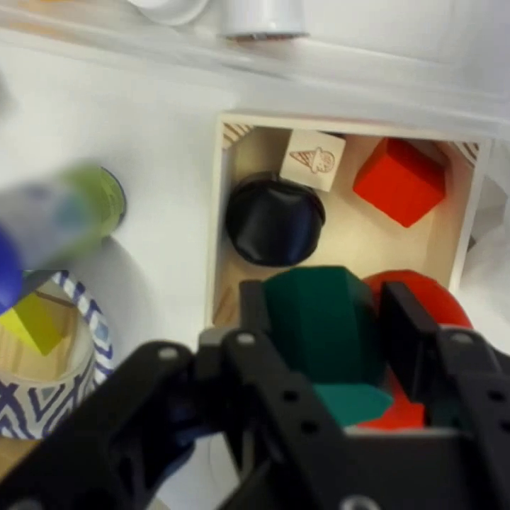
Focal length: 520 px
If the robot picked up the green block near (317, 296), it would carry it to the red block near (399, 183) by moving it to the right in the frame.
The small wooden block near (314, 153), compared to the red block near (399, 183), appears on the left side in the image.
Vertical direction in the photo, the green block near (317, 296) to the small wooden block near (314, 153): up.
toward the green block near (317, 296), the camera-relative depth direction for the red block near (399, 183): closer
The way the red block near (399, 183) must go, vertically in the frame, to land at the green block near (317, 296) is down.
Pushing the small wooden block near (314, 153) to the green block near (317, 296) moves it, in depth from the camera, closer
